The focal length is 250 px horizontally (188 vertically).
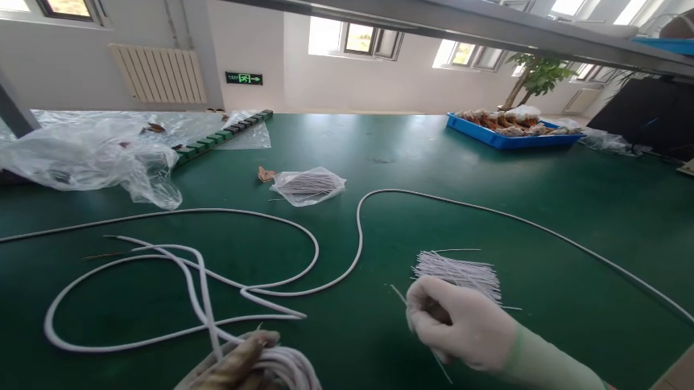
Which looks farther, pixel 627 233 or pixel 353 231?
pixel 627 233

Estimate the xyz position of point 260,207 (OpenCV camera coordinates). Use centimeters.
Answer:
(-17.4, 3.1, 53.4)

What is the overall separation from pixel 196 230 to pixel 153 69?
2.83 metres

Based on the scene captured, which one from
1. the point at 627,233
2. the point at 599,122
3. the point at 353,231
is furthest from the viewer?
the point at 599,122

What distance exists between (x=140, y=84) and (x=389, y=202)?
303.0 cm

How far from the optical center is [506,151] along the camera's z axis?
1.02m

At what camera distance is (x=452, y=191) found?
66.0cm

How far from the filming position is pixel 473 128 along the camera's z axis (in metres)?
1.04

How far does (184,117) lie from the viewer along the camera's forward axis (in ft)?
2.84

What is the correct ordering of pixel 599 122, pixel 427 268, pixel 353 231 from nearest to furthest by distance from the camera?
pixel 427 268 < pixel 353 231 < pixel 599 122

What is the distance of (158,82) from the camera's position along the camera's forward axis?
2290 mm

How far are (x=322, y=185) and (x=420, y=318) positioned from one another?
33.1cm

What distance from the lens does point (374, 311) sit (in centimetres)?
39.1

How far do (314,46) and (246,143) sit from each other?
247.8 centimetres

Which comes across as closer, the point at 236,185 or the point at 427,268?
the point at 427,268

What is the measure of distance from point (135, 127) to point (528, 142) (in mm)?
1296

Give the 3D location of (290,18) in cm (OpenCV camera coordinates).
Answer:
(-50.8, -207.6, 198.0)

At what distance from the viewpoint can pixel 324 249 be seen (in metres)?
0.45

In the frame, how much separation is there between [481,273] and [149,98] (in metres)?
3.29

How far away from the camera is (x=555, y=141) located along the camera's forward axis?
1008 millimetres

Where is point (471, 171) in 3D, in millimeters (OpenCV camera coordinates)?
(407, -101, 800)

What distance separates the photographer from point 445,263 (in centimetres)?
43.6
